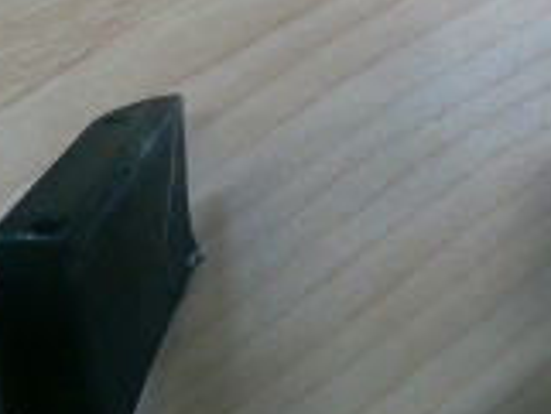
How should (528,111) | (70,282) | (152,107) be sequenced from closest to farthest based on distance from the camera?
(70,282) → (152,107) → (528,111)

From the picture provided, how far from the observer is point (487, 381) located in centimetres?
9.7

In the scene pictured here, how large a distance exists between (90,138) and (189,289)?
2.9 cm

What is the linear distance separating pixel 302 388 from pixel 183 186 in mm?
30

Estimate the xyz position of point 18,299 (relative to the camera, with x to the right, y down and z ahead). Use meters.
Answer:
(-0.022, 0.008, 0.068)

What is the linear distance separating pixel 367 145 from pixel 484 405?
40 mm

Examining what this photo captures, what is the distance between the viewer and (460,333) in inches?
3.93

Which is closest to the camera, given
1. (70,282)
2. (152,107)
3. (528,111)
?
(70,282)

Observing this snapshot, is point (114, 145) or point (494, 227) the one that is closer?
point (114, 145)

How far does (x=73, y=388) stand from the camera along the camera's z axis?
0.231 feet

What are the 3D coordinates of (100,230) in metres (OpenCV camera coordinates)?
(-0.016, 0.002, 0.071)

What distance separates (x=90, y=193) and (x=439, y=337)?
5.1 cm

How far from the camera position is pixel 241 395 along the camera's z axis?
0.326ft

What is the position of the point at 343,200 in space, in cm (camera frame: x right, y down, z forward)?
(1.0, -0.1, 10.8)

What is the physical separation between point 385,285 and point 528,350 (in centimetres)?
2.1

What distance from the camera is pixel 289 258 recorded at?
0.347 feet

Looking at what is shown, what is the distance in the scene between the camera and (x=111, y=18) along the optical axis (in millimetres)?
125

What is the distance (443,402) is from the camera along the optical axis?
97 mm

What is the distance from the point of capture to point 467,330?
0.100 metres

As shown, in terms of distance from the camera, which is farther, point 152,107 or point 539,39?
point 539,39

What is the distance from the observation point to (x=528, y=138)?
110 mm

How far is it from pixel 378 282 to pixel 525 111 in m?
0.036

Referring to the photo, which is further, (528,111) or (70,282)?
(528,111)
